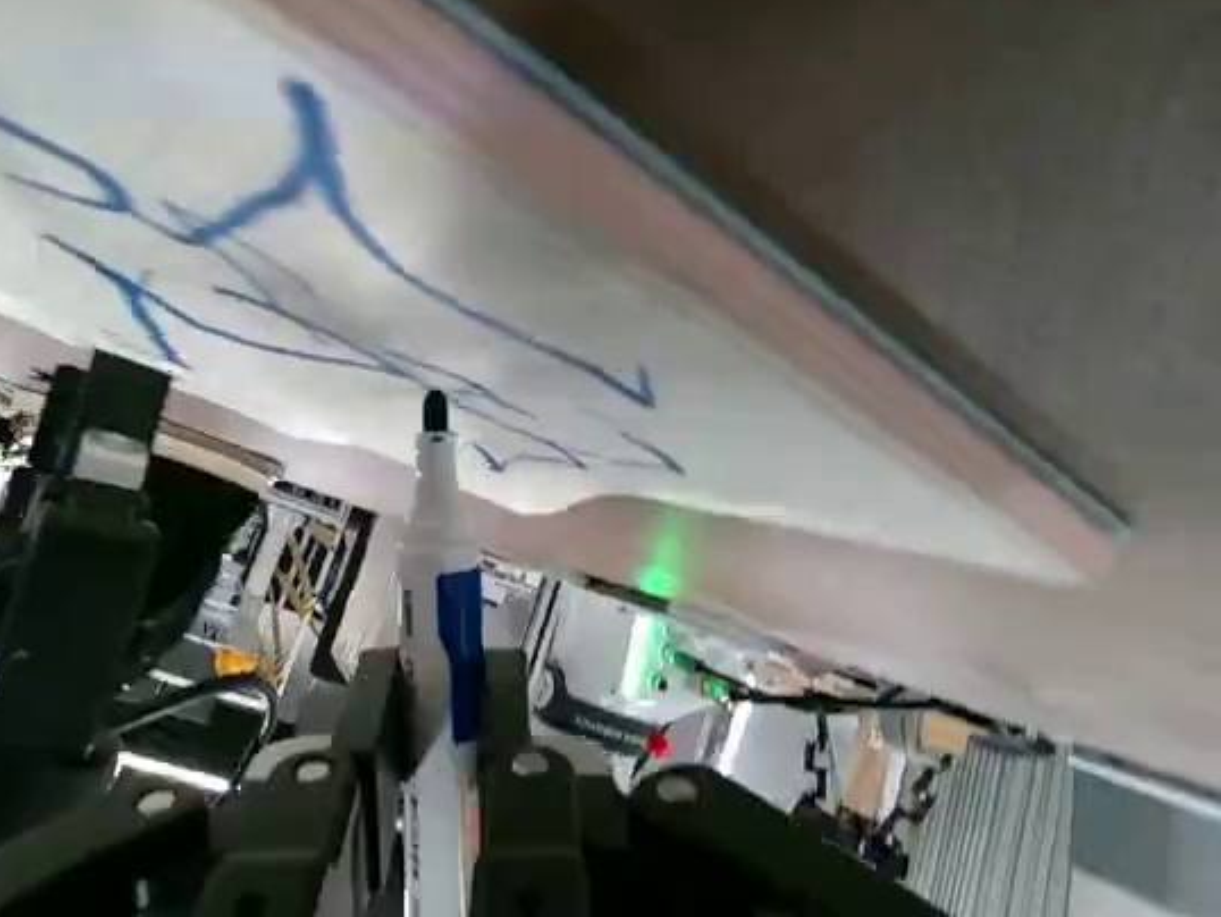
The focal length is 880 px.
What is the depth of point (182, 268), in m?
0.11
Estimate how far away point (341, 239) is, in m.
0.09
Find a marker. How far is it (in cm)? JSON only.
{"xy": [441, 611], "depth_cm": 14.1}
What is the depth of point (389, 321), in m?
0.11
